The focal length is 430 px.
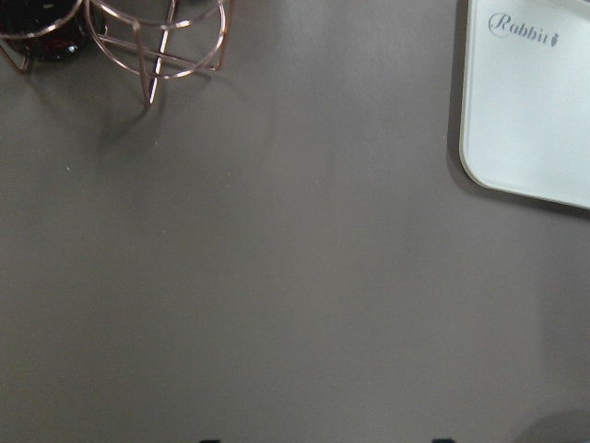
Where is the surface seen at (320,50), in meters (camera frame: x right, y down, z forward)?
(0.021, -0.150, 0.370)

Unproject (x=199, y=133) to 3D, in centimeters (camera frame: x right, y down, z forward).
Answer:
(-7.5, -7.1, 33.4)

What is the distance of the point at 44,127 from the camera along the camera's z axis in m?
0.304

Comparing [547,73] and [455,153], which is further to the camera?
[547,73]

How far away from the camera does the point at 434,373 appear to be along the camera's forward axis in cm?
36.6

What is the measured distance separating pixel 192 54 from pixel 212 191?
0.361 ft

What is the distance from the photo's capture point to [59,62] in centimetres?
31.2

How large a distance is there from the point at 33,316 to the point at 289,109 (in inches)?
9.56

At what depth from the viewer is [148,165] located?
0.321 m

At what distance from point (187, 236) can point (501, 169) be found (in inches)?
11.42

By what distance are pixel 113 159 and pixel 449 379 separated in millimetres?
327

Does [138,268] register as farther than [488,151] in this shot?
No

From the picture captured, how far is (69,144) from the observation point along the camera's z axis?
0.308 meters

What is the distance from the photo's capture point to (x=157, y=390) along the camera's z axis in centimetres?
30.6

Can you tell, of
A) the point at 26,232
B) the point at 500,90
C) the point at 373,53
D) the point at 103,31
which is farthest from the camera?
the point at 500,90

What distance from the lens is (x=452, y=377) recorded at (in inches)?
14.58

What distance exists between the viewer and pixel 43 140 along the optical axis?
0.303 m

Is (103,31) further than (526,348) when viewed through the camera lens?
No

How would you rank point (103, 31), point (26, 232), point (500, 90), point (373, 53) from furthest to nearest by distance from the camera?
point (500, 90)
point (373, 53)
point (103, 31)
point (26, 232)

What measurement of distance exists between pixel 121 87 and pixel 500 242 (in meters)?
0.351

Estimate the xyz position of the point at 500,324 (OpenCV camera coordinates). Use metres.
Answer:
(0.186, 0.091, 0.389)

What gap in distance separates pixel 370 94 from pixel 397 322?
199 millimetres

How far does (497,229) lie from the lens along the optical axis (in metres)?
0.399
